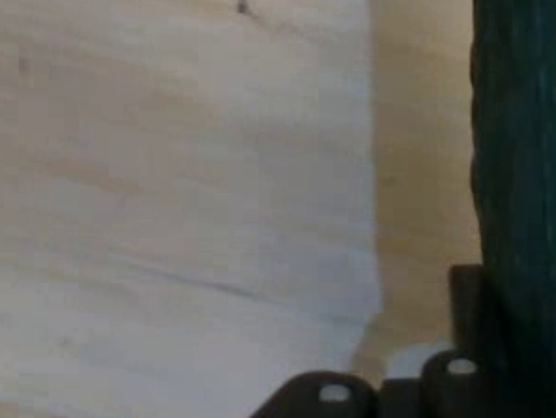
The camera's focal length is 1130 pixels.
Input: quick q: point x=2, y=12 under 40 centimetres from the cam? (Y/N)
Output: Y
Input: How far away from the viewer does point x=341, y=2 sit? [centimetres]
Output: 25.3 centimetres
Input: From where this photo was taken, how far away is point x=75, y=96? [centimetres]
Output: 24.7 centimetres
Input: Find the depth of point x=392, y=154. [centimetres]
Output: 24.4 centimetres
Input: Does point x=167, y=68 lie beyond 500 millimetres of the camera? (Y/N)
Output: N
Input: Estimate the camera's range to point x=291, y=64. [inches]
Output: 9.8 inches
